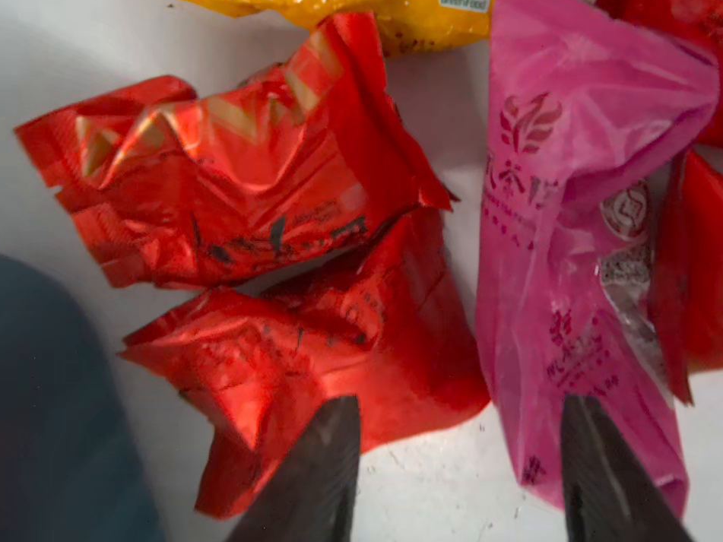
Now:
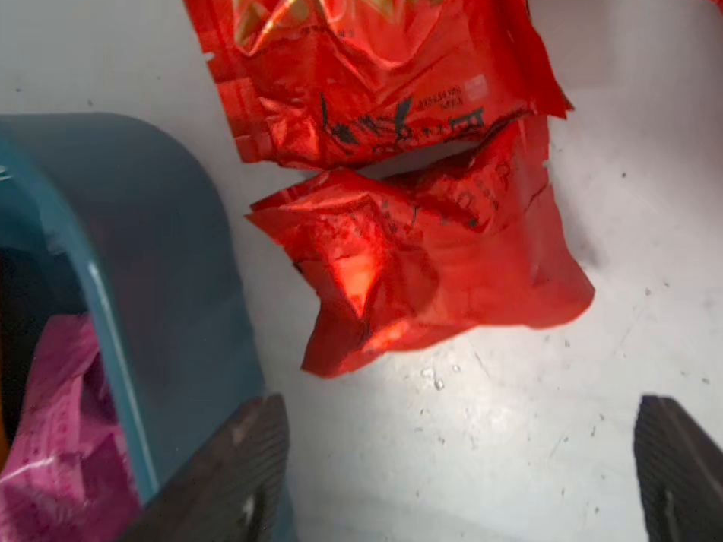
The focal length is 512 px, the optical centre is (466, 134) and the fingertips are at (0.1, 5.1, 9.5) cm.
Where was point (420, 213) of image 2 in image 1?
[304, 336]
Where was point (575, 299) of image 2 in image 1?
[478, 391]
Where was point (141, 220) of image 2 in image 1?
out of view
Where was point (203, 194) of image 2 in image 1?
[70, 325]
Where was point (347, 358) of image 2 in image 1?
[241, 497]
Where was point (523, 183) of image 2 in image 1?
[415, 280]
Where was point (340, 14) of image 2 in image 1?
[198, 141]
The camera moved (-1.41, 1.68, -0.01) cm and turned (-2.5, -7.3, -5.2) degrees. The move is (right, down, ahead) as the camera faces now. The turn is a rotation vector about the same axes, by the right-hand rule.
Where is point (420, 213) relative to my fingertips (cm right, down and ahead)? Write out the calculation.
Match in image 1: (304, 336)
Lens distortion: small, but non-square pixels can throw off triangulation
Depth by eye ≈ 12.3 cm
Right of the camera = (x − centre x) × depth ÷ focal length = (420 − 466) × 12.3 ÷ 512 = -1.1 cm
Down from the camera = (y − centre y) × depth ÷ focal length = (213 − 134) × 12.3 ÷ 512 = 1.9 cm
Offset = (right, down, depth) − fingertips = (-1.1, 1.9, 12.3) − (0.1, 5.1, 9.5) = (-1.2, -3.2, 2.8) cm
Would closing now pinch that exact spot? no
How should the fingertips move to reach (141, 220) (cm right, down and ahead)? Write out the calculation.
Match in image 1: out of view, so can't triangulate
Depth by eye ≈ 12.7 cm
Right of the camera = (x − centre x) × depth ÷ focal length = (141 − 466) × 12.7 ÷ 512 = -8.1 cm
Down from the camera = (y − centre y) × depth ÷ focal length = (220 − 134) × 12.7 ÷ 512 = 2.1 cm
Offset = (right, down, depth) − fingertips = (-8.1, 2.1, 12.7) − (0.1, 5.1, 9.5) = (-8.2, -3.0, 3.2) cm
Would closing now pinch that exact spot? no
